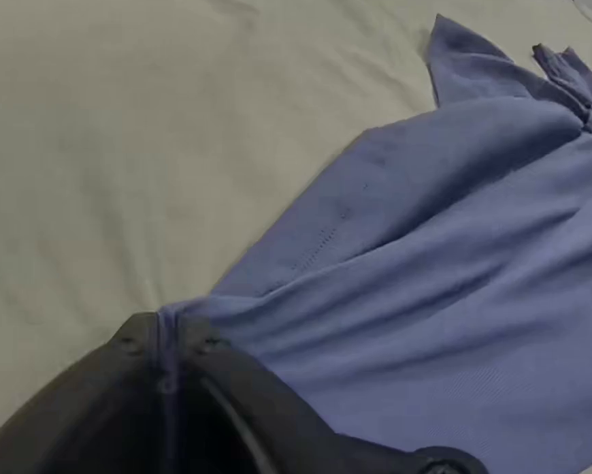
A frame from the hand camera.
Q: Estimate how far from the lens the point at (290, 295) is. Report lengths in centimetres.
A: 13.5 cm
Q: distance camera the cloth at (275, 312)
Report lengths in centimetres.
A: 13.3 cm
Q: For my depth test, please say which of the point at (237, 388) and the point at (133, 255) is the farther object.
A: The point at (133, 255)
Q: How far would I have to move to get from the cloth at (275, 312) to the shirt at (465, 252) in a straight line? Report lengths in centimetres.
A: 9.0 cm
Q: what is distance of the shirt at (465, 252) to the camera
Report lengths in centimetres.
A: 16.7 cm
Q: What is the range offset of the point at (169, 52) behind the point at (99, 324)? Report lengths in centimetres.
A: 7.9 cm
